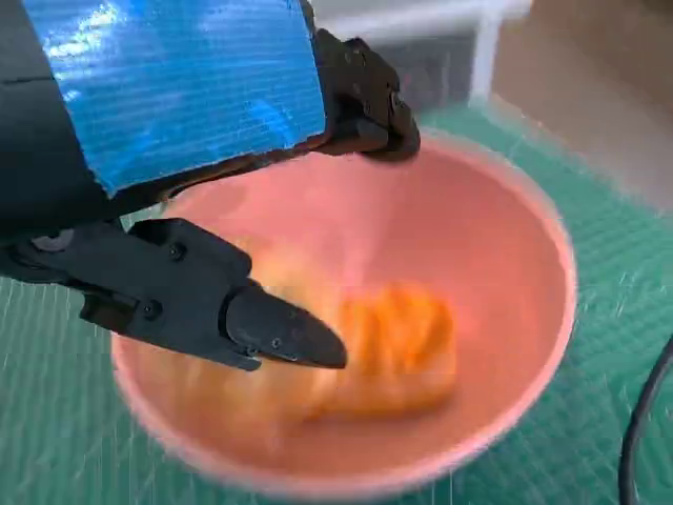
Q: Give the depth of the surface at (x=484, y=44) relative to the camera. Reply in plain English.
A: I'd say 41.1 inches.
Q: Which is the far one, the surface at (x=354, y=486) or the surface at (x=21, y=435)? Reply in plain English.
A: The surface at (x=21, y=435) is farther.
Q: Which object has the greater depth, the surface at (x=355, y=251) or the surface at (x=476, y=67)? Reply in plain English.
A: My answer is the surface at (x=476, y=67).
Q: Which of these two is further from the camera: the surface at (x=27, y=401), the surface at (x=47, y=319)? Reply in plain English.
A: The surface at (x=47, y=319), I'd say.
